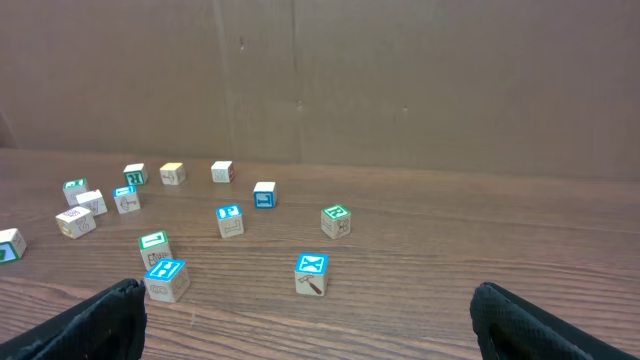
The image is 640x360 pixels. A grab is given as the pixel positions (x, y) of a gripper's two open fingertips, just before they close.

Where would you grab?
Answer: [[250, 196], [284, 206]]

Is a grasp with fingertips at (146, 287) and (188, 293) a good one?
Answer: Yes

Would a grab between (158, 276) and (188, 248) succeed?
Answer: No

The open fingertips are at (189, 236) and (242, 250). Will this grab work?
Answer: No

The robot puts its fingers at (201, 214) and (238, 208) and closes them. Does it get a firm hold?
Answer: No

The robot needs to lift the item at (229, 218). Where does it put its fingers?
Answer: [[211, 230], [250, 222]]

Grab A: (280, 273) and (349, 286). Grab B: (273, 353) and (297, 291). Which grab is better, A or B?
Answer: A

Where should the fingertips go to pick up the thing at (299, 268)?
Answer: [[288, 277], [338, 285]]

